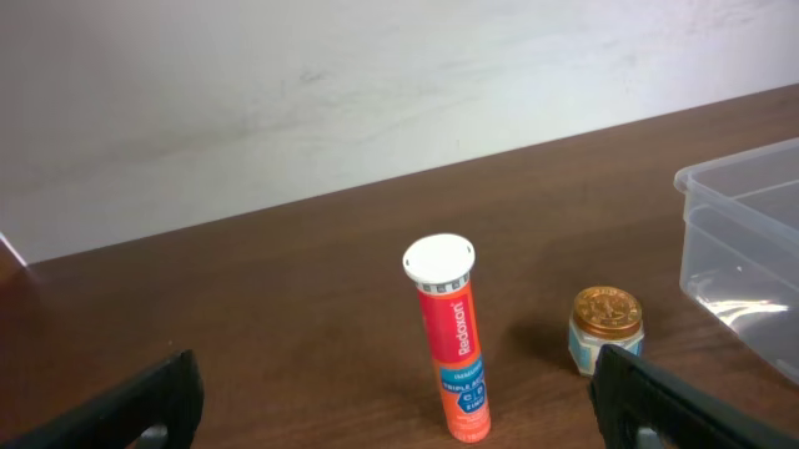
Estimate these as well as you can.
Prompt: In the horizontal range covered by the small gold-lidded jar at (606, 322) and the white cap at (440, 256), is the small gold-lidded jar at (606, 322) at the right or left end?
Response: right

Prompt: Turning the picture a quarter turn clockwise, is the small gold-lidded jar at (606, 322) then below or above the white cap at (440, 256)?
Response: below

